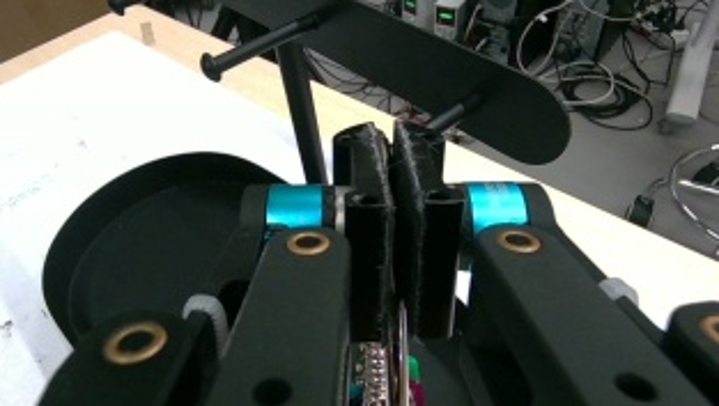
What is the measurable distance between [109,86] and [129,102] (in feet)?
0.148

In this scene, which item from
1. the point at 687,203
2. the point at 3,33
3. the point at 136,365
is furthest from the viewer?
the point at 3,33

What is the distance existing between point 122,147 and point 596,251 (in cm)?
37.2

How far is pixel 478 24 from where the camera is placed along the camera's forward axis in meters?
1.484

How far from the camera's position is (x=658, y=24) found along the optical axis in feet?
5.412

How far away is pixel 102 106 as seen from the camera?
18.10 inches

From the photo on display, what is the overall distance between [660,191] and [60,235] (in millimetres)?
1273

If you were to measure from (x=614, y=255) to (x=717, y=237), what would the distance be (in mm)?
893

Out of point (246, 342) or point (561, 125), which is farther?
point (561, 125)

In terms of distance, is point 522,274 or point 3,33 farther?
point 3,33

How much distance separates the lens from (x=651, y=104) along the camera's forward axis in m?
1.436

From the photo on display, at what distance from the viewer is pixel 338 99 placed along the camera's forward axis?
0.466 meters

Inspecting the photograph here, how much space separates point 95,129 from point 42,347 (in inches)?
8.48

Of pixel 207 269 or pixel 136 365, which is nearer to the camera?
pixel 136 365

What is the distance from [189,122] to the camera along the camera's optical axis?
1.416ft

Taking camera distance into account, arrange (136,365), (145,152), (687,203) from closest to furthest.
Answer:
(136,365) → (145,152) → (687,203)

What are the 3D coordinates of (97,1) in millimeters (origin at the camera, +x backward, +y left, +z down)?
(-1705, 921, -711)

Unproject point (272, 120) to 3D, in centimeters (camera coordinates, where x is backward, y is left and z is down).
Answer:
(-42.7, 7.5, -7.1)

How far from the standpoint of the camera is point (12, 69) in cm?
54.2

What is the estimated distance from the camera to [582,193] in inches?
48.65

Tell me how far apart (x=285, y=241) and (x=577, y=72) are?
1658 millimetres

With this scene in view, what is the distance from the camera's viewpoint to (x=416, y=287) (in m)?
0.090

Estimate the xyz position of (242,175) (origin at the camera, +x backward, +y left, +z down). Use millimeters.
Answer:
(-357, 84, -20)
